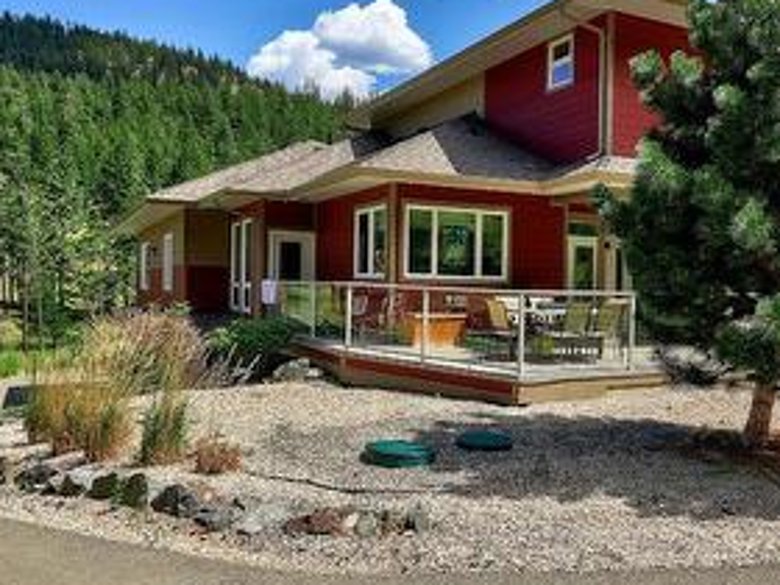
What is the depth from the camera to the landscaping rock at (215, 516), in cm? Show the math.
Opposite edges: (192, 516), (238, 516)
Physical span across the line of sight ≈ 35.4 cm
Span in the image = 238 - 192 = 46 px
Focal length ≈ 810 px
Depth = focal length * physical span / span in the image = 810 * 35.4 / 46 = 623.3 cm
